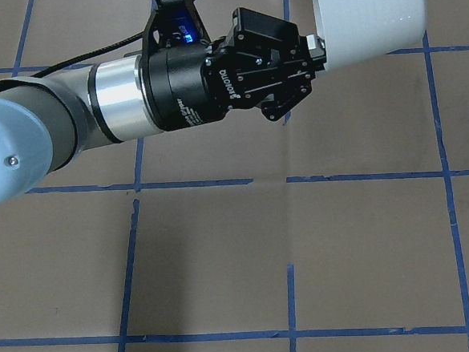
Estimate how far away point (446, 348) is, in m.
0.77
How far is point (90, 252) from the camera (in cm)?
85.3
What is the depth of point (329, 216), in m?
0.85
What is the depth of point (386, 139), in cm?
90.3
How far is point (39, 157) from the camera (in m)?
0.42
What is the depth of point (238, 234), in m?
0.85
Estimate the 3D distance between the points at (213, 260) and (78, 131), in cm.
39.1
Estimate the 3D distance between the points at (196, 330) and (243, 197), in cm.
21.2
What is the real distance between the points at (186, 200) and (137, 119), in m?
0.38
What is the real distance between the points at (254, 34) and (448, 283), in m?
0.51
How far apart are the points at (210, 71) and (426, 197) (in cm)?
48.5
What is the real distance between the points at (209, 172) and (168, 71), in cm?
42.2
